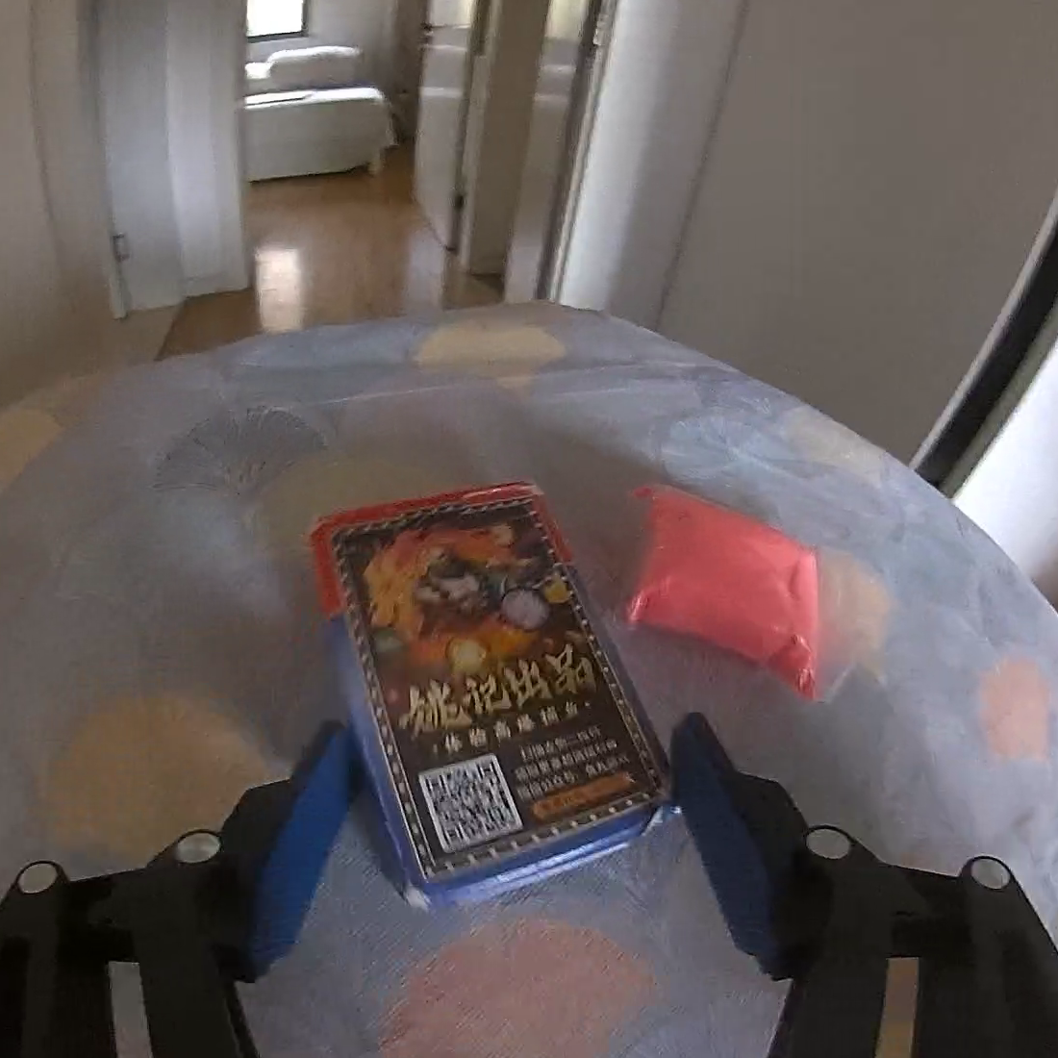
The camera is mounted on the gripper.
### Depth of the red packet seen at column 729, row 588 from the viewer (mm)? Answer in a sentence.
From the viewpoint of this photo, the red packet seen at column 729, row 588 is 142 mm away.

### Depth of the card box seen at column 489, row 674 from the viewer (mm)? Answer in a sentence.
From the viewpoint of this photo, the card box seen at column 489, row 674 is 118 mm away.

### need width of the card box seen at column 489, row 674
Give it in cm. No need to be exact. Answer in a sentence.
The card box seen at column 489, row 674 measures 5 cm across.

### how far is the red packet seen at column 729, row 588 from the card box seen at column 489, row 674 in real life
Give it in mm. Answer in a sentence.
A string stretched from the card box seen at column 489, row 674 to the red packet seen at column 729, row 588 would measure 66 mm.

